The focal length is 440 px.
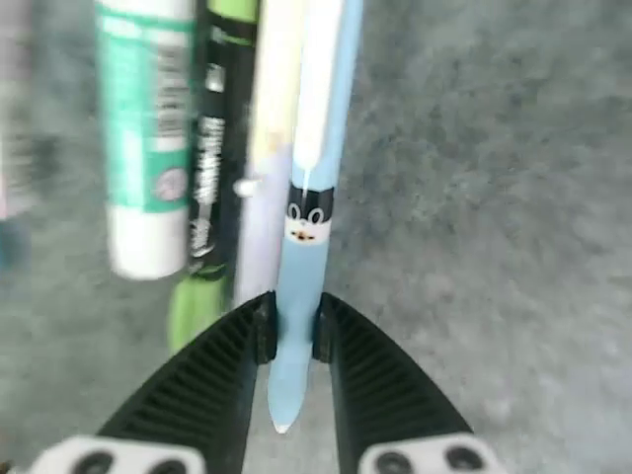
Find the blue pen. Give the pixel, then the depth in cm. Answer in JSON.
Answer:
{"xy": [311, 177], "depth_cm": 11.0}

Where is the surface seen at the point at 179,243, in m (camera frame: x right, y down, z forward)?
(-0.043, 0.002, 0.132)

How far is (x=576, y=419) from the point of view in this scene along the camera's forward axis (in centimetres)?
17.9

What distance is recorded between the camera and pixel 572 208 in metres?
0.138

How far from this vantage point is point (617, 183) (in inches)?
5.26

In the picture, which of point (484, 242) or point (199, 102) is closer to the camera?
point (199, 102)

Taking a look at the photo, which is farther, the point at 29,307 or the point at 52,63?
the point at 29,307

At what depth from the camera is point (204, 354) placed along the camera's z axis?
0.101 meters

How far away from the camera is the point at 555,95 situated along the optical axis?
0.123 metres

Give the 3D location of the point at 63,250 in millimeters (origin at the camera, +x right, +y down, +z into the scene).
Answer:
(-88, 4, 151)

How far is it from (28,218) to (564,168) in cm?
16.9

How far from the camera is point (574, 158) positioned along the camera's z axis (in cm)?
13.1

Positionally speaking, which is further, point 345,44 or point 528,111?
point 528,111

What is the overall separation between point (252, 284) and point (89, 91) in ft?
0.241

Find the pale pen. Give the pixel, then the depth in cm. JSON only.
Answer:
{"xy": [268, 128], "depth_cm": 11.9}

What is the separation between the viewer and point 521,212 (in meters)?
0.139

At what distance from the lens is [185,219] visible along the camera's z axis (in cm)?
13.0

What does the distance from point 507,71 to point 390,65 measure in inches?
1.23

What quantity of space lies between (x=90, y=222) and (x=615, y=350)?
0.618ft
